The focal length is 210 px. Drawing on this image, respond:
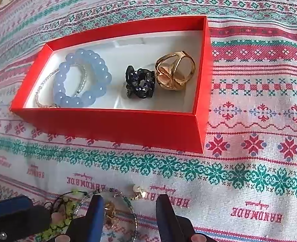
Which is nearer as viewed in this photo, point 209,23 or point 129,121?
point 129,121

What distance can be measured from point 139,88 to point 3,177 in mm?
197

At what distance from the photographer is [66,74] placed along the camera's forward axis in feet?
0.64

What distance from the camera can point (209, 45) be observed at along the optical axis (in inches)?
6.01

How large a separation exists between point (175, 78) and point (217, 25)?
0.11 metres

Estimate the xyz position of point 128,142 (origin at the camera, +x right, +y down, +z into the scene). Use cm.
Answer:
(-1.7, 1.7, 17.0)

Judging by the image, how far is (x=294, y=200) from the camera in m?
0.11

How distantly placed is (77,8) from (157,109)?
11.61 inches

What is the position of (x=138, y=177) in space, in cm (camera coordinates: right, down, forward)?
(-0.7, 4.3, 15.4)

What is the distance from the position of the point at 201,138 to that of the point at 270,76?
96mm

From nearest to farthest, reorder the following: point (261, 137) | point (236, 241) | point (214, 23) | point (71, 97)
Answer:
point (236, 241), point (261, 137), point (71, 97), point (214, 23)

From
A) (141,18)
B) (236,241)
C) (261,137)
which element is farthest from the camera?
(141,18)

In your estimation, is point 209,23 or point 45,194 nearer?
point 45,194

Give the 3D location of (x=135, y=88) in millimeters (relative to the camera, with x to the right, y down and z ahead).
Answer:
(-9, -23, 145)

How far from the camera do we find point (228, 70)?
0.598ft

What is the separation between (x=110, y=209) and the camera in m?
0.15

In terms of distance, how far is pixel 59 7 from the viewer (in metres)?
0.36

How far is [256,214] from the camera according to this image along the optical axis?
11.6 centimetres

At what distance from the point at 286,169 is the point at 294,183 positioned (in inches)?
0.47

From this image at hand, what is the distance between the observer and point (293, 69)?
0.500 ft

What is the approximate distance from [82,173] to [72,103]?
2.44 inches

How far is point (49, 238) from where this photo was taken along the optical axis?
151 millimetres

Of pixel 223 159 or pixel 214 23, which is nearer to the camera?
pixel 223 159
